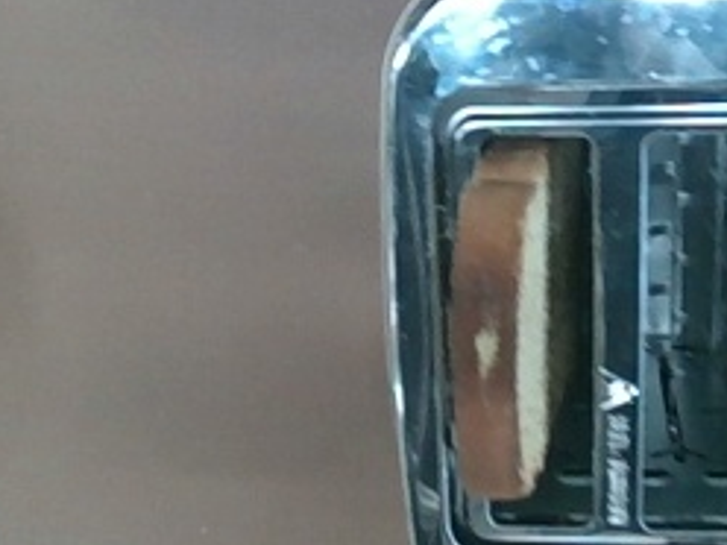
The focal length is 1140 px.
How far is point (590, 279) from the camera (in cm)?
38.2
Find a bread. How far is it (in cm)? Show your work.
Pixel: (520, 235)
Endpoints: (513, 500), (522, 142)
Size in the image = √((522 − 513)² + (500 − 142)²) = 358 px
True size ≈ 11.1 cm
Depth = focal length × true size / size in the image = 1140 × 11.1 / 358 = 35.3 cm
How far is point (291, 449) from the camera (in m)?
0.598
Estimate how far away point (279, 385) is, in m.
0.590
